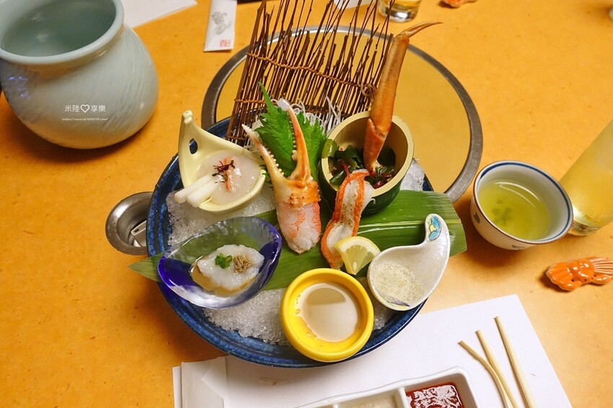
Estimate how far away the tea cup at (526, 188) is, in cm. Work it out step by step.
Edge pixels: (470, 205), (572, 205)
True size ≈ 9.6 cm
Size in the image = 572 - 470 = 102 px
Focal length ≈ 410 px
Depth = focal length · true size / size in the image = 410 · 9.6 / 102 = 38.6 cm
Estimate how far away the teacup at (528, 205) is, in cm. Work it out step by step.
Edge pixels: (470, 206), (572, 206)
True size ≈ 9.6 cm
Size in the image = 572 - 470 = 102 px
Depth = focal length · true size / size in the image = 410 · 9.6 / 102 = 38.6 cm
